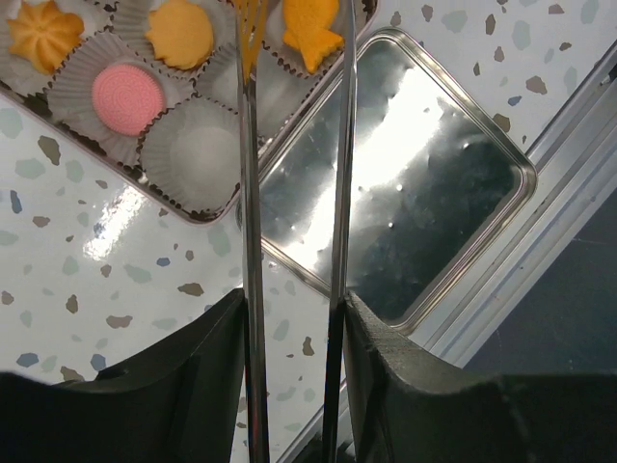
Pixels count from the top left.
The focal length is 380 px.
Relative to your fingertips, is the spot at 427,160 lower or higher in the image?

Higher

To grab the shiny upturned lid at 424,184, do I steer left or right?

Right

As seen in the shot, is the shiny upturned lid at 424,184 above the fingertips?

Yes

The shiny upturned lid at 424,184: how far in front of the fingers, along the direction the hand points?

0.151 m

